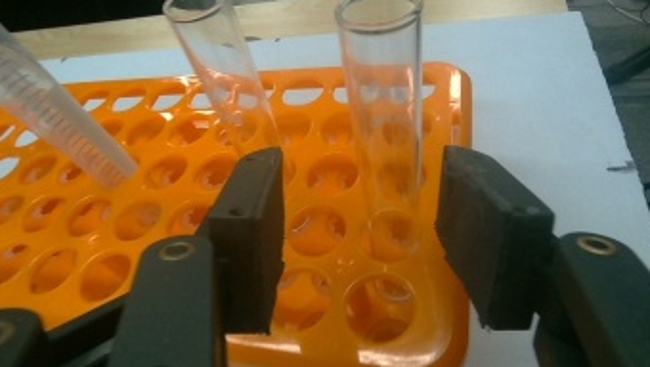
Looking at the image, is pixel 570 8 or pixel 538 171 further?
pixel 570 8

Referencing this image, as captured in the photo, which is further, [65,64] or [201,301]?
[65,64]

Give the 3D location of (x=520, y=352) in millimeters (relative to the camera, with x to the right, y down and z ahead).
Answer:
(66, 57, 137)

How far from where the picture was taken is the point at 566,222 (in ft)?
0.539

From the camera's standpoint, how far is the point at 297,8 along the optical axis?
37.6 cm

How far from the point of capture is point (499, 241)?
0.071 meters

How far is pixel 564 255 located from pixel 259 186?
0.056 metres

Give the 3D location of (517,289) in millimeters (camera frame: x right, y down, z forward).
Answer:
(34, 19, 73)

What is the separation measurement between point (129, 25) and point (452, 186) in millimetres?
449

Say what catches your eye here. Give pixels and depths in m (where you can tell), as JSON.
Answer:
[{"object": "orange rack", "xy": [163, 224], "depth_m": 0.145}, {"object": "open clear tube", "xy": [383, 115]}]

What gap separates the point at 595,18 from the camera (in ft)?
4.456

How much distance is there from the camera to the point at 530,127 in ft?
0.658

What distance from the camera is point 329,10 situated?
0.359 m

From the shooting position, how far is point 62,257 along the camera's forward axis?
14.7 cm

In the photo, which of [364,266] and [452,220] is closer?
[452,220]

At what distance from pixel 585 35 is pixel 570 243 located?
22.0cm

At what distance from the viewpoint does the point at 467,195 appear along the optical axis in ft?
0.267

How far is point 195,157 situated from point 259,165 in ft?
0.260
